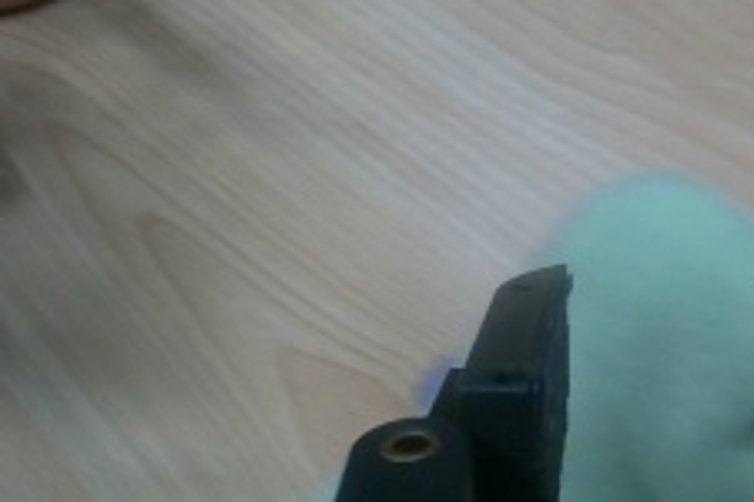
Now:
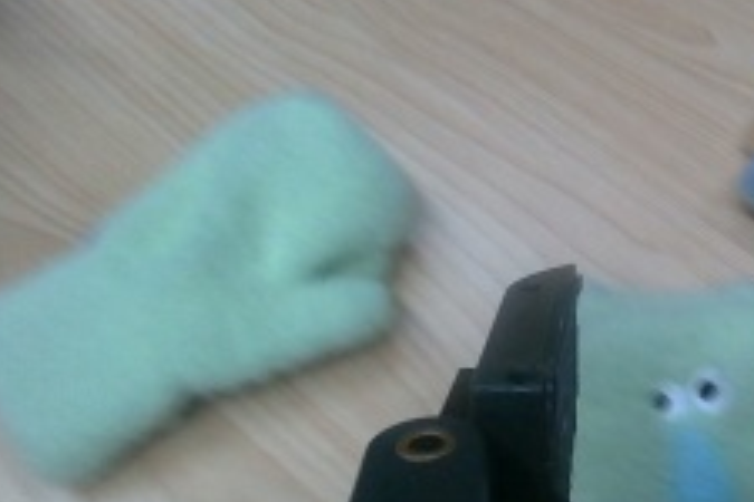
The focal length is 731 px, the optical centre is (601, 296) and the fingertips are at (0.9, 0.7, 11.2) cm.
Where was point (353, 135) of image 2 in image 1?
[741, 225]
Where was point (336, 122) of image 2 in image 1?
[720, 211]
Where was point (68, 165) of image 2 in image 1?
[354, 272]
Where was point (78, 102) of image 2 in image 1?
[343, 184]
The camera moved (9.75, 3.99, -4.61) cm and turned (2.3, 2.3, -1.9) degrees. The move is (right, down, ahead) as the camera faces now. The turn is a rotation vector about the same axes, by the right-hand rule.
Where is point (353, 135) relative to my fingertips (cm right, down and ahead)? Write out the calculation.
Same point in image 1: (741, 225)
Lens distortion: small
Without the rotation = (741, 225) rotated by (-2.3, -2.3, 1.9) degrees = (712, 259)
Parallax in x = 712 - 353 = 359 px
Pixels from centre = 712 - 601 = 111 px
Depth = (focal length * move right - pixels from centre * move ahead) / parallax = (731 * 9.75 - 111 * (-4.61)) / 359 = (7127.25 - (-511.71)) / 359 = 7638.96 / 359 = 21.3 cm
Right of the camera = (x - centre x) * depth / focal length = (353 - 601) * 21.3 / 731 = -7.2 cm
Down from the camera = (y - centre y) * depth / focal length = (135 - 296) * 21.3 / 731 = -4.7 cm
Offset = (right, down, depth) - fingertips = (-7.2, -4.7, 21.3) - (0.9, 0.7, 11.2) = (-8.1, -5.4, 10.1) cm
Between the fingers? no
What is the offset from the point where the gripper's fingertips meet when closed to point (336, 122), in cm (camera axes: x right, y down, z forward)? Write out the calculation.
Same point in image 1: (720, 211)
Lens distortion: small
Without the rotation = (720, 211) rotated by (-2.3, -2.3, 1.9) degrees = (692, 244)
Parallax in x = 692 - 336 = 356 px
Pixels from centre = 692 - 601 = 91 px
Depth = (focal length * move right - pixels from centre * move ahead) / parallax = (731 * 9.75 - 91 * (-4.61)) / 356 = (7127.25 - (-419.51)) / 356 = 7546.76 / 356 = 21.2 cm
Right of the camera = (x - centre x) * depth / focal length = (336 - 601) * 21.2 / 731 = -7.7 cm
Down from the camera = (y - centre y) * depth / focal length = (122 - 296) * 21.2 / 731 = -5.0 cm
Offset = (right, down, depth) - fingertips = (-7.7, -5.0, 21.2) - (0.9, 0.7, 11.2) = (-8.6, -5.7, 10.0) cm
Between the fingers? no
